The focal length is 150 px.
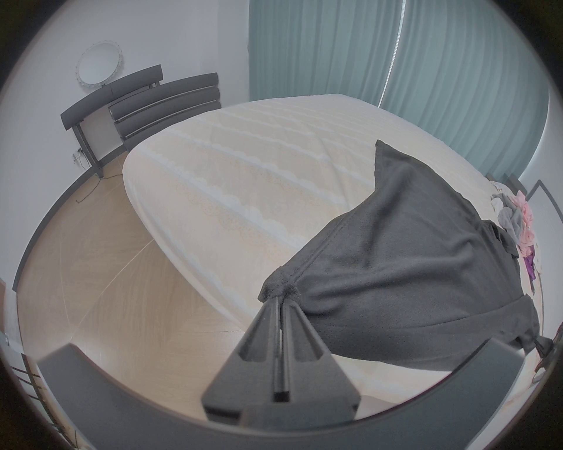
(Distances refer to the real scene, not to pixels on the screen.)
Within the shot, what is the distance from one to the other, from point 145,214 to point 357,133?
488mm

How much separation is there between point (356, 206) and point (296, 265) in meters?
0.103

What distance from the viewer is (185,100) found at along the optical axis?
1.141 meters

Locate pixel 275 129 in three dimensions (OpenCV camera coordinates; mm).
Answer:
(-12, -201, 287)

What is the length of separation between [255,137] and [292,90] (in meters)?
1.832

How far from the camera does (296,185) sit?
0.180 meters

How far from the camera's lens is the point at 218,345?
1.255 feet

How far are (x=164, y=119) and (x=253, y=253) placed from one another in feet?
6.098

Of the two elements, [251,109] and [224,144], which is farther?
[251,109]

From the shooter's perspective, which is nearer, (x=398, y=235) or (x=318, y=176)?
(x=398, y=235)

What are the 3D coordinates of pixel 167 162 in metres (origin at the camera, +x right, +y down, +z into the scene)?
(-0.186, -0.102, 0.202)

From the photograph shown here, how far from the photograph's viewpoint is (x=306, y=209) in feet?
0.525

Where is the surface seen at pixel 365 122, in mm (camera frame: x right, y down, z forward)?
(287, -349, 418)

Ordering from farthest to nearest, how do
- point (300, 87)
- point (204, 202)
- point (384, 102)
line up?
point (300, 87), point (384, 102), point (204, 202)

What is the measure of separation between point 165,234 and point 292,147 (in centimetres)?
23.1

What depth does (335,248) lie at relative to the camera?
0.125 m

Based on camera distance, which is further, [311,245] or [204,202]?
[204,202]

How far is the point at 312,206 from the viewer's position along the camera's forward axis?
0.163 m

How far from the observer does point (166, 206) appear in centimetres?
16.3

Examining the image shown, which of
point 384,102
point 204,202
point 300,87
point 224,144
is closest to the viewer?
point 204,202

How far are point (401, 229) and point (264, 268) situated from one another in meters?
0.152

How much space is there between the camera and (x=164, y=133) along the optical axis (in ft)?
0.871

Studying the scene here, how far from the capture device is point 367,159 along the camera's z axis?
0.797ft
